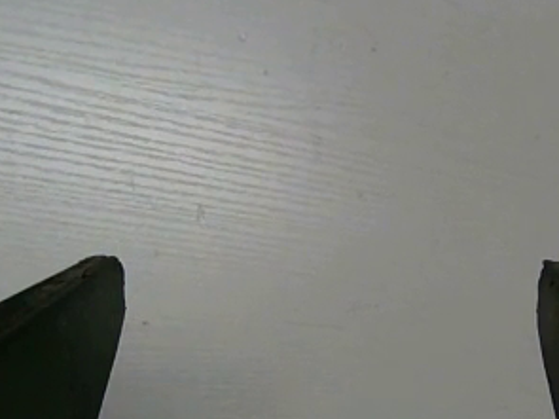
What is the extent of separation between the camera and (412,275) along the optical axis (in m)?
0.368

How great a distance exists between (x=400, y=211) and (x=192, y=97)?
0.116 m

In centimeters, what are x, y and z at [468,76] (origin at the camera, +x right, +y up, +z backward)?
(10.1, 7.0, -38.6)

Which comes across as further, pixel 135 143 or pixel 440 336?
pixel 440 336

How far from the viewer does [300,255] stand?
348mm

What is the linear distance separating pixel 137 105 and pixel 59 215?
56mm

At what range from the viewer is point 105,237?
0.319 metres

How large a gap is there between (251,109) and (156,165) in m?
0.051

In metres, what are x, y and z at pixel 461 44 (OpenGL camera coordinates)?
(0.097, 0.087, -0.386)

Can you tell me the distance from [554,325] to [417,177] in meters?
0.241

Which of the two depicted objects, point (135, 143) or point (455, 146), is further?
point (455, 146)

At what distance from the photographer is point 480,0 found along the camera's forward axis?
1.283 ft

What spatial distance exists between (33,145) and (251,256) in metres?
0.103

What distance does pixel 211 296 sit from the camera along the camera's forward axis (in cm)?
33.3

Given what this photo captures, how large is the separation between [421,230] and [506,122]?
0.264 feet

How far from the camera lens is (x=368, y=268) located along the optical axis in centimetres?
36.0

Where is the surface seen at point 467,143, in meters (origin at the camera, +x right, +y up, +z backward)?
(0.099, 0.035, -0.383)

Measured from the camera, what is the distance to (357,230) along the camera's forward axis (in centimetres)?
35.9

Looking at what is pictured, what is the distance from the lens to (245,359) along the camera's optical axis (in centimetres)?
33.7

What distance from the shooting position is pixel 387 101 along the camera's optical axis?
0.368m

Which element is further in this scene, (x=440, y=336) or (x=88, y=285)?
(x=440, y=336)

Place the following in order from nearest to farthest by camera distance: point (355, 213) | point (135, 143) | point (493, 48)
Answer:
point (135, 143) → point (355, 213) → point (493, 48)

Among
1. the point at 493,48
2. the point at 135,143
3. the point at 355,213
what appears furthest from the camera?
the point at 493,48
